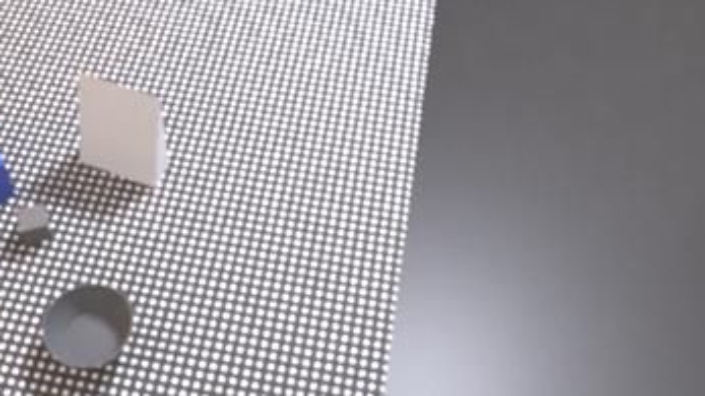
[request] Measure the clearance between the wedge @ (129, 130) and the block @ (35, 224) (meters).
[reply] 0.08
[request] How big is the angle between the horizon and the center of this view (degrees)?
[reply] 56
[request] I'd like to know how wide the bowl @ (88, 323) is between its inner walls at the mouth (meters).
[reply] 0.08
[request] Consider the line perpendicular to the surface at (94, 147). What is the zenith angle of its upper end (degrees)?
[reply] 73
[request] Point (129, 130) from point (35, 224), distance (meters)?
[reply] 0.13
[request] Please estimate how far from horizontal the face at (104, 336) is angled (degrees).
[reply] 1
